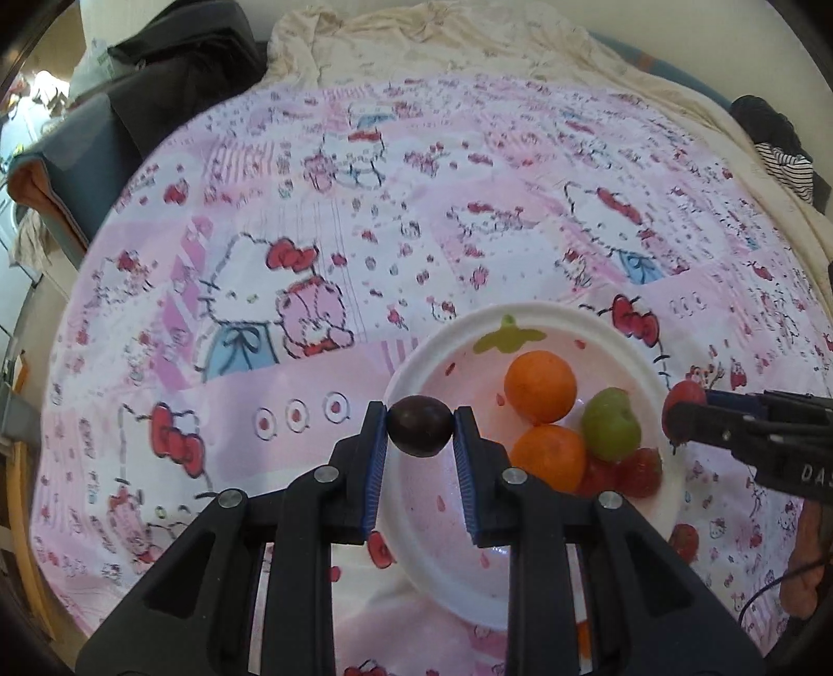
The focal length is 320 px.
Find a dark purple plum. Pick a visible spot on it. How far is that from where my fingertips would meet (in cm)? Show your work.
Where the fingertips would meet: pixel (418, 417), depth ≈ 13.1 cm
Dark purple plum: pixel (420, 426), depth ≈ 11.0 cm
Forward = object depth - fingertip depth = 11.0 - 13.1 = -2.1 cm
Right of the fingertips ≈ 0.1 cm
Down from the fingertips ≈ -0.2 cm
Total distance = √(forward² + right² + down²) = √((-2.1)² + 0.1² + (-0.2)²) = 2.1 cm
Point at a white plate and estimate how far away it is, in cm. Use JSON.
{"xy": [671, 483], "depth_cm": 14.0}
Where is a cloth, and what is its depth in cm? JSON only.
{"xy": [260, 259], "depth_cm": 22.4}
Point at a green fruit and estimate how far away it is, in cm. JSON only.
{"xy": [610, 424], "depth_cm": 13.9}
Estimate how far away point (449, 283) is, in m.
0.218
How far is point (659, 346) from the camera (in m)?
0.199
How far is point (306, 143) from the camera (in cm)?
31.9
